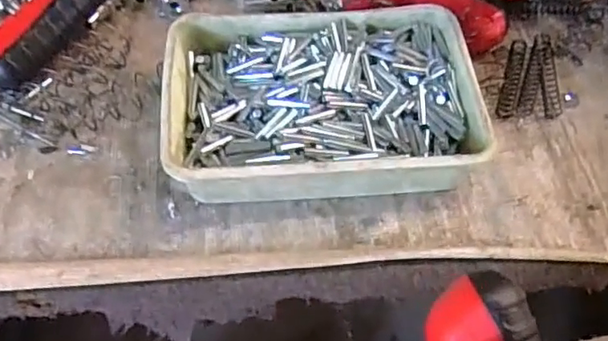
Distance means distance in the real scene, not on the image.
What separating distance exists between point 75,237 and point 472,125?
252mm

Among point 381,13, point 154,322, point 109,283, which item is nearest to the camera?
point 109,283

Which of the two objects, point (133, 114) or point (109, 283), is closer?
point (109, 283)

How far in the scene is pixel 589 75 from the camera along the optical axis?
427 millimetres

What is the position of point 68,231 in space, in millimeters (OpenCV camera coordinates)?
(-141, 37, 348)

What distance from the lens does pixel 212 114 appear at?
0.359 m

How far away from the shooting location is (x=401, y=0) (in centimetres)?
42.3

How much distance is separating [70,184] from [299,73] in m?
0.163

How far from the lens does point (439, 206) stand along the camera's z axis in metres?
0.361

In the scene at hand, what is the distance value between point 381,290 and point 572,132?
182 millimetres

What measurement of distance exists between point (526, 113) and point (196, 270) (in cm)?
25.2

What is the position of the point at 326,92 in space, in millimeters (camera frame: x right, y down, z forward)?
(15, -51, 372)

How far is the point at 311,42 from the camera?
388mm

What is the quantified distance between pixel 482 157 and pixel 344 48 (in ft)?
0.407

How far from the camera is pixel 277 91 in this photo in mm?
366

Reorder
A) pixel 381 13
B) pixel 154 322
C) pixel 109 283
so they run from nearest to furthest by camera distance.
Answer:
pixel 109 283 → pixel 154 322 → pixel 381 13

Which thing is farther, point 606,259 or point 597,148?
point 597,148

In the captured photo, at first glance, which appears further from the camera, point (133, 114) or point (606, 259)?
point (133, 114)

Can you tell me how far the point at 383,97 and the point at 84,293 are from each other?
219 mm

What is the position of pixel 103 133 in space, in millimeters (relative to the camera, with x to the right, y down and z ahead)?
(-135, -25, 388)

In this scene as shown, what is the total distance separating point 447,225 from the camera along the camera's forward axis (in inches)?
13.86

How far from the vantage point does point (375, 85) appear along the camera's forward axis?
0.379m

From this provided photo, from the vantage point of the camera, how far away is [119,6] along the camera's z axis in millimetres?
460
